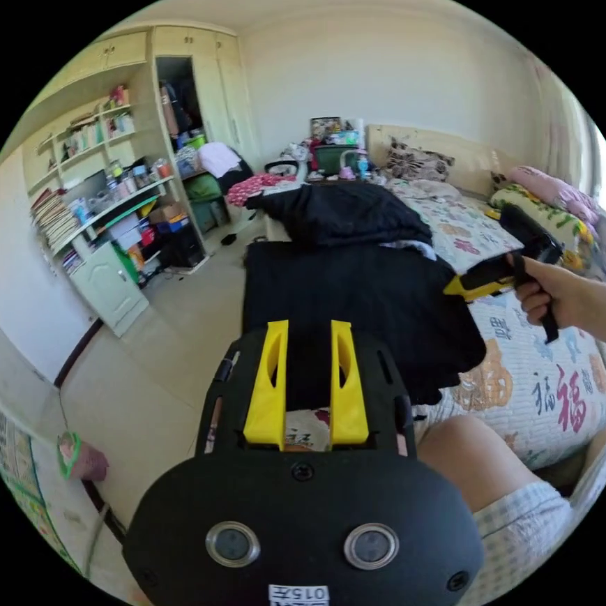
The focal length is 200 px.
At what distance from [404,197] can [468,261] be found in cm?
89.5

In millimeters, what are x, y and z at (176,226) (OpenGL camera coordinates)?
(-1204, 745, -1578)

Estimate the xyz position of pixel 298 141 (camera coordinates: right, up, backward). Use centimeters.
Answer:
(-5.2, 170.3, -167.2)

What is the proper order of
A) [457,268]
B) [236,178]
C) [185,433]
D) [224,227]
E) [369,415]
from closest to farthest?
[369,415] → [457,268] → [185,433] → [236,178] → [224,227]

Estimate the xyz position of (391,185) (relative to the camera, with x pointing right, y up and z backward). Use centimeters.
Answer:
(74.4, 101.7, -140.5)

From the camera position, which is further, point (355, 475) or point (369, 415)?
point (369, 415)

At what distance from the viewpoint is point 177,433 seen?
797 mm

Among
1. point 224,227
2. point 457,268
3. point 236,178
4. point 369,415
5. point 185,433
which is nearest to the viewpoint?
point 369,415

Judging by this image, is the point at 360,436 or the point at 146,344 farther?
the point at 146,344

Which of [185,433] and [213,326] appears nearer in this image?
[185,433]

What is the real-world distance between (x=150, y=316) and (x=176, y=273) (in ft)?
2.07

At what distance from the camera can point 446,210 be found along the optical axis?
3.505 ft

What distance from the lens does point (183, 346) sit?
123.1cm

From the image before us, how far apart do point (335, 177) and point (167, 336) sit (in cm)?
210.4

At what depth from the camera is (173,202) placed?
1.51m

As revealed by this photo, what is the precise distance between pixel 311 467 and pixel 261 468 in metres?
0.01

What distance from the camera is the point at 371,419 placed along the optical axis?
0.06 metres

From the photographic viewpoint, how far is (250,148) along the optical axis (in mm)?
1858

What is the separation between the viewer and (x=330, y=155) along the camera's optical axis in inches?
65.73

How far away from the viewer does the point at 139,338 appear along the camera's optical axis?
1.36m

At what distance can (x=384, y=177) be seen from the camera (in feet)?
4.95

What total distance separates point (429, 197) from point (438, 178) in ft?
1.53

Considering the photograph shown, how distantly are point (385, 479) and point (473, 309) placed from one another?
63.7 centimetres
